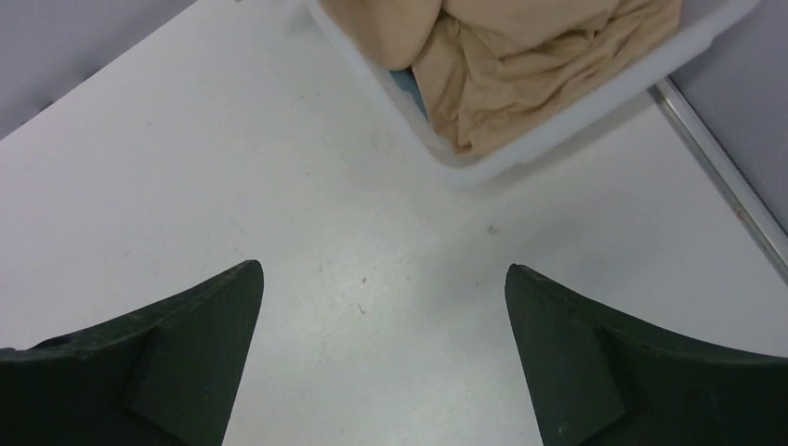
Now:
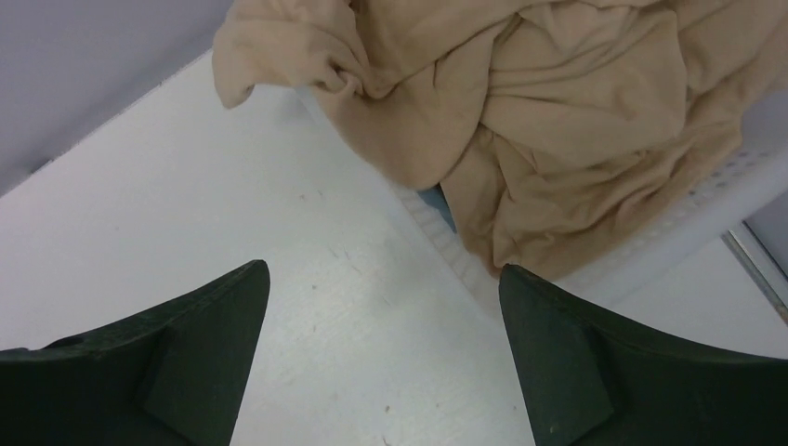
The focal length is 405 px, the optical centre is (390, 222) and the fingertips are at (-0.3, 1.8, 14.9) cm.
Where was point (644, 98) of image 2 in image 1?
out of view
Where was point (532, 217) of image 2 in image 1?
[491, 97]
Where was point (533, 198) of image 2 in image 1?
[492, 80]
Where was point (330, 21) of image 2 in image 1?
out of view
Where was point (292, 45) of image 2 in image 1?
out of view
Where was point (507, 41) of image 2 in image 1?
out of view
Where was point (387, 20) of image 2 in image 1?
out of view
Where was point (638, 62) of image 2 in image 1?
out of view
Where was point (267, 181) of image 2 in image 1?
[274, 84]
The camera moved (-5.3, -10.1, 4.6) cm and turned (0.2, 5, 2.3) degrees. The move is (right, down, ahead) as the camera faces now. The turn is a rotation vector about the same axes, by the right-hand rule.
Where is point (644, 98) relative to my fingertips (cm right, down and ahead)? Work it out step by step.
Same point in image 1: out of view, so can't triangulate
Depth ≈ 24.5 cm
Right of the camera ≈ 15.6 cm
Down from the camera ≈ -7.6 cm
From the fingertips = (right, down, depth) - fingertips = (15.6, -7.6, 24.5) - (-0.3, 1.8, 14.9) = (15.9, -9.4, 9.6) cm
Would the fingertips close on that exact spot? no
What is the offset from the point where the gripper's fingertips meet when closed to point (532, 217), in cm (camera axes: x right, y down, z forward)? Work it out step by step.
Same point in image 1: (491, 97)
Lens distortion: small
Without the rotation = (491, 97) rotated by (-0.2, -5, -2.3) degrees = (449, 97)
Parallax in y = 97 - 217 = -120 px
Pixels from centre = 97 - 222 = -125 px
Depth = (focal length * move down - pixels from centre * move ahead) / parallax = (405 * (-10.1) - (-125) * 4.6) / (-120) = (-4090.5 - (-575)) / (-120) = -3515.5 / (-120) = 29.3 cm
Right of the camera = (x - centre x) * depth / focal length = (532 - 390) * 29.3 / 405 = 10.3 cm
Down from the camera = (y - centre y) * depth / focal length = (217 - 222) * 29.3 / 405 = -0.4 cm
From the fingertips = (right, down, depth) - fingertips = (10.3, -0.4, 29.3) - (-0.3, 1.8, 14.9) = (10.6, -2.2, 14.4) cm
Would the fingertips close on that exact spot? no
